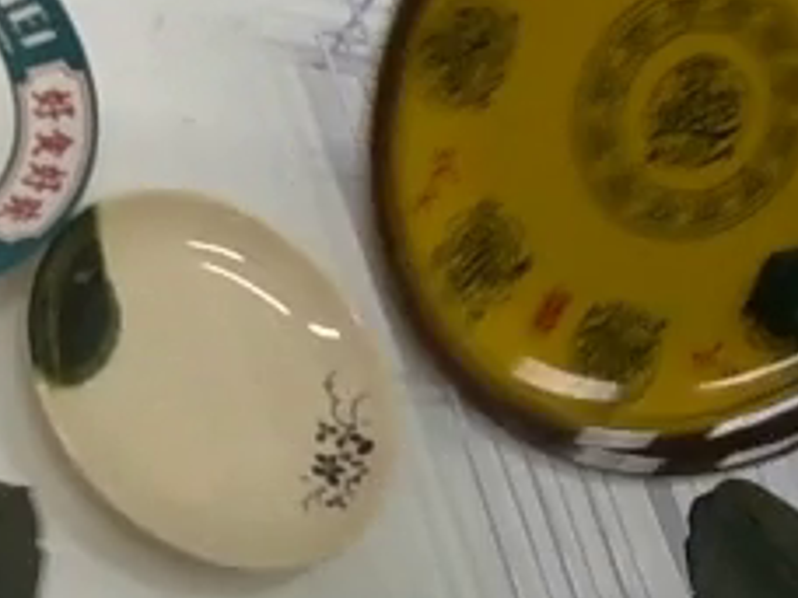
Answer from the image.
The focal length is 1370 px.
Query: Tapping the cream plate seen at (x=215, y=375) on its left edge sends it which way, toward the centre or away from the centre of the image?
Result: Toward the centre
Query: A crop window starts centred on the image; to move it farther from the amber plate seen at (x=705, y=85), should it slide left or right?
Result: Left
